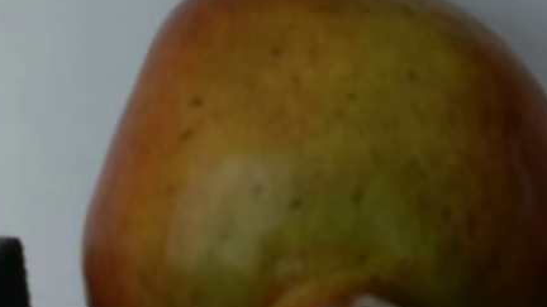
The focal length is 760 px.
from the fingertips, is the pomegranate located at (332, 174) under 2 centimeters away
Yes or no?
No.

